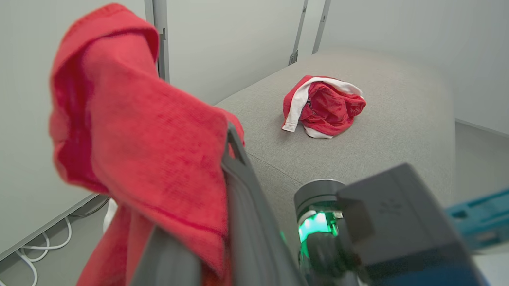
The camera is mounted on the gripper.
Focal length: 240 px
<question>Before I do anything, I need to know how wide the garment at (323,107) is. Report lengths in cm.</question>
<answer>approximately 12.6 cm</answer>
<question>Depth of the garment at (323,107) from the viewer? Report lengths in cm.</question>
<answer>approximately 48.8 cm</answer>
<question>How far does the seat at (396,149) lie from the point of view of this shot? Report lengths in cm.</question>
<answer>approximately 47.1 cm</answer>
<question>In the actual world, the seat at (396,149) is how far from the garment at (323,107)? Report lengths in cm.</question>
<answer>approximately 16.7 cm</answer>
